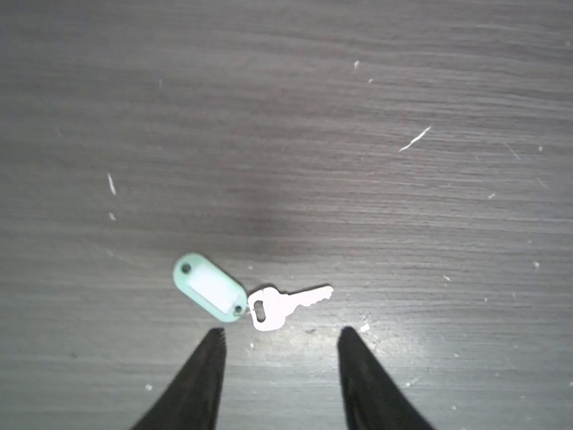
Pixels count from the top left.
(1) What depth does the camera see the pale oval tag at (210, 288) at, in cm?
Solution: 15 cm
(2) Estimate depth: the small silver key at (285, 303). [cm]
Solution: 15 cm
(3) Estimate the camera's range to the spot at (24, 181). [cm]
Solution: 13 cm
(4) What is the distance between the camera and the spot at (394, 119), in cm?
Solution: 15 cm
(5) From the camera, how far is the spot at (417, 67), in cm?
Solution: 15 cm
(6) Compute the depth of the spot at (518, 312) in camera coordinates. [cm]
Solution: 17 cm
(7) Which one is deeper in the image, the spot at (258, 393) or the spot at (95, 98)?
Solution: The spot at (258, 393)
